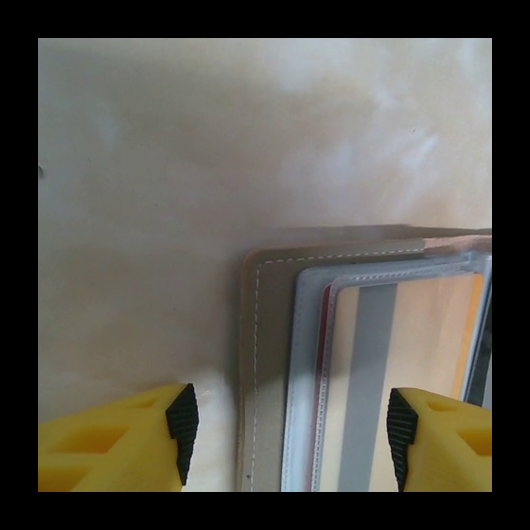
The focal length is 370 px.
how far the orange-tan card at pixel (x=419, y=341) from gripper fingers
1.9 in.
